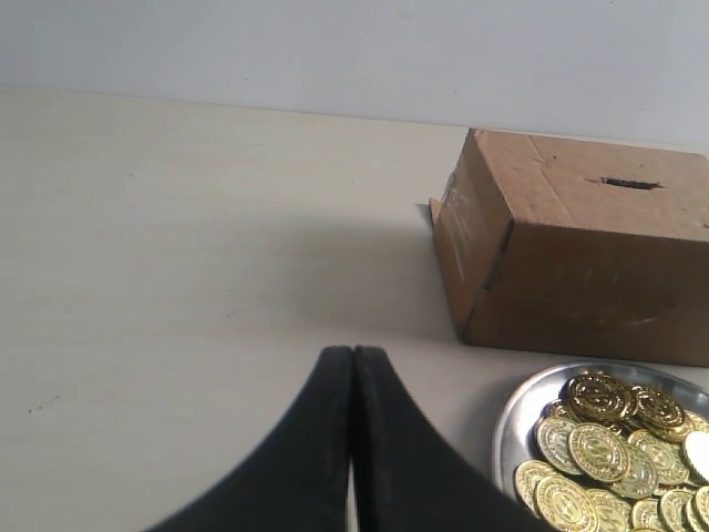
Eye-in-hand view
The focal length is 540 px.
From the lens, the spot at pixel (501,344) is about 37.7 cm away.
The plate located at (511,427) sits 31.6 cm from the camera.
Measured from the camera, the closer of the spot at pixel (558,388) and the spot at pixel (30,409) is the spot at pixel (30,409).
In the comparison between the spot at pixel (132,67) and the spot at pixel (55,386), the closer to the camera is the spot at pixel (55,386).
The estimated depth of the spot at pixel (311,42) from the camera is 62.6 cm.
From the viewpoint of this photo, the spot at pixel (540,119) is 70.8 cm away.
